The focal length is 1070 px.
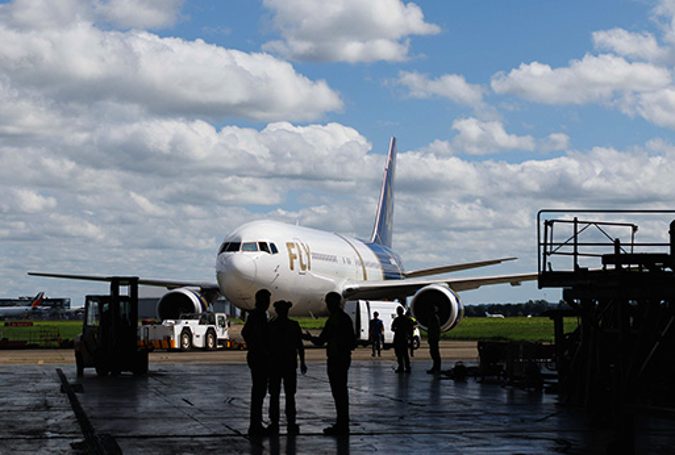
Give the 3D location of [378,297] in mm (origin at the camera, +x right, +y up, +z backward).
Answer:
(1801, -3125, -47860)

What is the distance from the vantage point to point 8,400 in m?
19.8

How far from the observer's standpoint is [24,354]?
44.4 metres

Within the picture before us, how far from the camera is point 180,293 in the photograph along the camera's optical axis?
4730cm

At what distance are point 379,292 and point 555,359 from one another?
70.3 feet

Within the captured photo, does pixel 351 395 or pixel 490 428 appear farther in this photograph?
pixel 351 395

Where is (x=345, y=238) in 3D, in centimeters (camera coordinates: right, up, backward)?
(37, -53, -5119)

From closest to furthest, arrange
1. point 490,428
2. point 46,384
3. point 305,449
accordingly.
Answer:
point 305,449, point 490,428, point 46,384

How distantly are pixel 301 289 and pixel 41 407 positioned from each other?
23.8m

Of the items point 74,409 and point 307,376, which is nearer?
point 74,409

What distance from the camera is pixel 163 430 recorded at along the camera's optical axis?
14746 mm

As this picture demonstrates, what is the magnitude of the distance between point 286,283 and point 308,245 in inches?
117

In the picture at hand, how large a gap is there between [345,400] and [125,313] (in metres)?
15.0

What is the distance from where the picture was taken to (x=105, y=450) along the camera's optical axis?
12.5 meters

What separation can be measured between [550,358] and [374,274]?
24937 mm

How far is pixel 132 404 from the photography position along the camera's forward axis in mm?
18963

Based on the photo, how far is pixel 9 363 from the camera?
35154 millimetres

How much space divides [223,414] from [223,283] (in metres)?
22.0

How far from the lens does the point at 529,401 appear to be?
20472mm

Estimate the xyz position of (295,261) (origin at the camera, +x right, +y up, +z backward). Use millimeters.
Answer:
(-1609, -1282, -40899)

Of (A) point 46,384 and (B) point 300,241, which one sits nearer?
(A) point 46,384

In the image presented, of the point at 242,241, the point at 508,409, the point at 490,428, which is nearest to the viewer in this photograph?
the point at 490,428

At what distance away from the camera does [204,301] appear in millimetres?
48397
